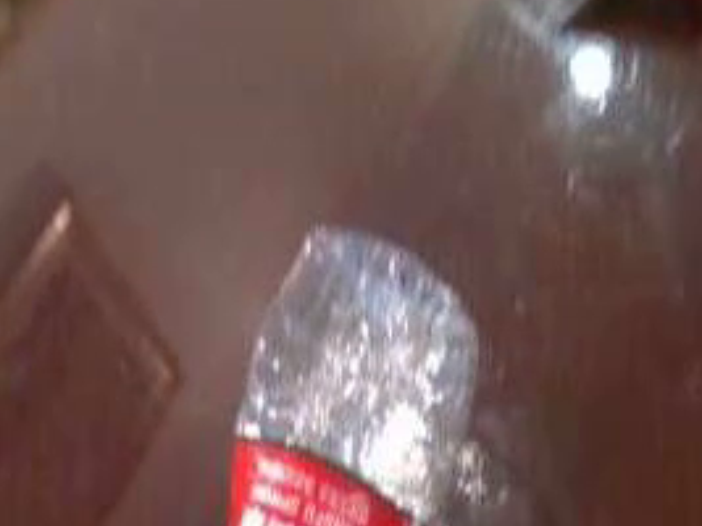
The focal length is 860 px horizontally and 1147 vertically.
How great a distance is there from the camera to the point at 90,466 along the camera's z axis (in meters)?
0.370

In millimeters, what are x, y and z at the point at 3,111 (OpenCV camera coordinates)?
(-247, -81, 589)

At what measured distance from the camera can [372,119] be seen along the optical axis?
1.372 feet

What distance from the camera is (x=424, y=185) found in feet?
1.244

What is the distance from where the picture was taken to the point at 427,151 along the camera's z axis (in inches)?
15.33

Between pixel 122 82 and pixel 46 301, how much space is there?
0.138 metres

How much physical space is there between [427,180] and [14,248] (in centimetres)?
25.8

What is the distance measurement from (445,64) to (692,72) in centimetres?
11.0

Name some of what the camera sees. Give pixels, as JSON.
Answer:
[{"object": "clear plastic bottle", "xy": [340, 448]}]

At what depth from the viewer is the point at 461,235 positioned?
0.355 metres

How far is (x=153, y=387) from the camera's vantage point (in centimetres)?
38.0

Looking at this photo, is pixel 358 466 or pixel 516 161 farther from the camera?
pixel 516 161

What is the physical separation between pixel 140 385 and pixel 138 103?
0.179 meters

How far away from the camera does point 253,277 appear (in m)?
0.391

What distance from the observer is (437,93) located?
1.342 ft

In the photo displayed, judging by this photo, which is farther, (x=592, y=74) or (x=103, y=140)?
(x=103, y=140)

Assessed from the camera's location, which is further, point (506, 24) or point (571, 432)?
point (506, 24)

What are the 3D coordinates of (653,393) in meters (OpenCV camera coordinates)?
(0.096, 0.032, 0.287)
